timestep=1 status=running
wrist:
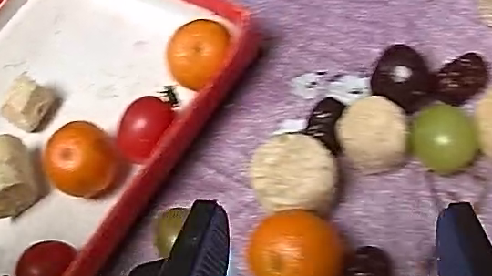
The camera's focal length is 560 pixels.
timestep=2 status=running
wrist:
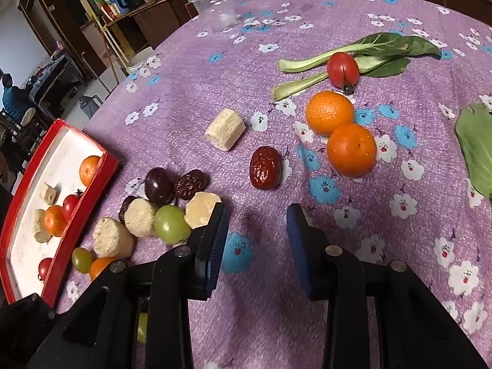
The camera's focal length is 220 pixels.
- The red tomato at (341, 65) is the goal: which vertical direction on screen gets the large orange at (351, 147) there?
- Up
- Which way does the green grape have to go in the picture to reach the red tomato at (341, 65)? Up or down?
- Up
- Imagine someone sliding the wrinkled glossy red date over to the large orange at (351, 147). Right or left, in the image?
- Right
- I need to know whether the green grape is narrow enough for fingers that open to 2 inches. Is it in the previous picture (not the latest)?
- Yes
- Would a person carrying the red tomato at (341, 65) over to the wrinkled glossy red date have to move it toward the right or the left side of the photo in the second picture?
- Left
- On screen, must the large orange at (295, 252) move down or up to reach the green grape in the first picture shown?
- Up
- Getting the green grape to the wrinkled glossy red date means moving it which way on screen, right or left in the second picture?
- Right
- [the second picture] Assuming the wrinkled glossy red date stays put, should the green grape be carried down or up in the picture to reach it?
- Up
